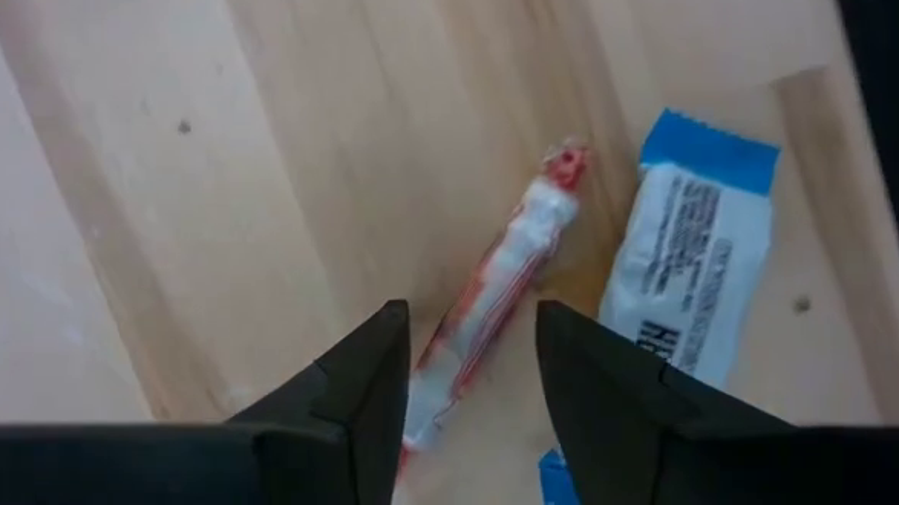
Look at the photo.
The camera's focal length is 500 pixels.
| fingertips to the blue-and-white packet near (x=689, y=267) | 48 mm |
